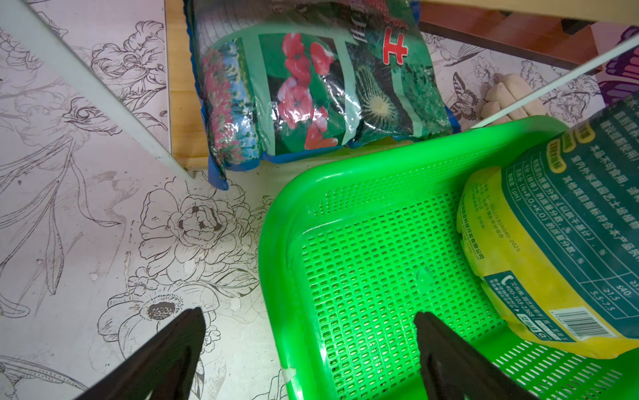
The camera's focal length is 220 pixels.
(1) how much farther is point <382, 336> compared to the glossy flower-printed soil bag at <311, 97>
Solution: 7.6 centimetres
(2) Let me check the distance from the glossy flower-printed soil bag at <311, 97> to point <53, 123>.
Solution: 25.7 centimetres
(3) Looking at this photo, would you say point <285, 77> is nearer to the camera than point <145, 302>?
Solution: Yes
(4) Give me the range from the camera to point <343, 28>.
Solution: 18.9 centimetres
